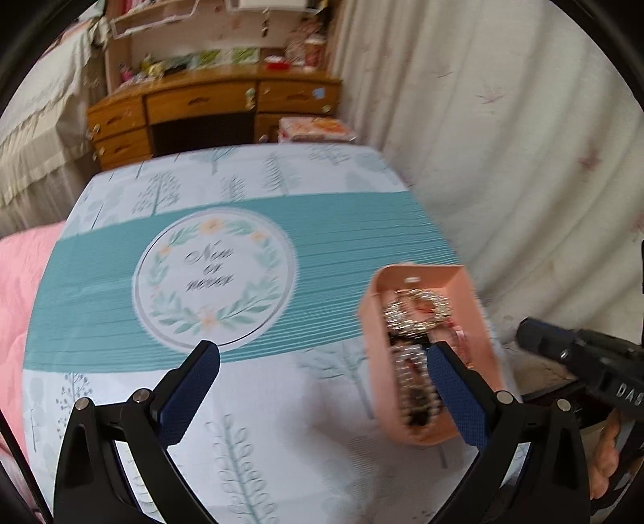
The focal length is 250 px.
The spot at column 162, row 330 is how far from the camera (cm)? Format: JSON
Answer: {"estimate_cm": 21.3}
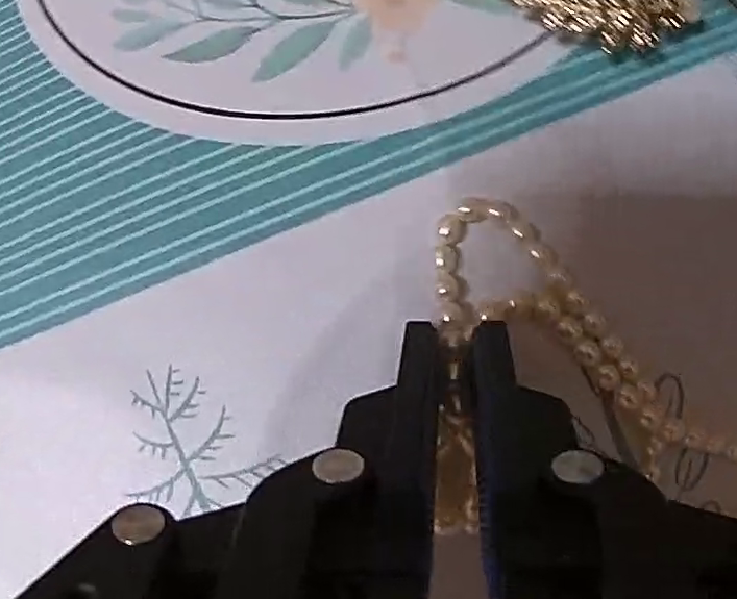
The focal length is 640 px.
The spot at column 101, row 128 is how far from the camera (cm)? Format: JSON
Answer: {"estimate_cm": 14.4}
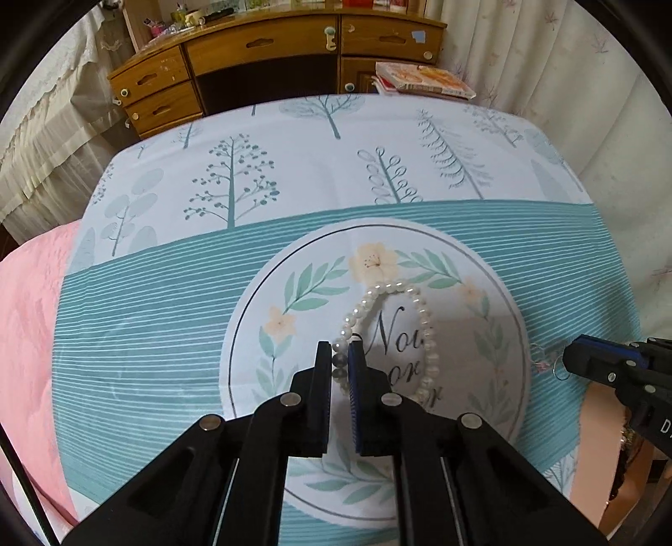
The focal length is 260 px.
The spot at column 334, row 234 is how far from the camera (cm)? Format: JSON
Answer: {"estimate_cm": 17.4}
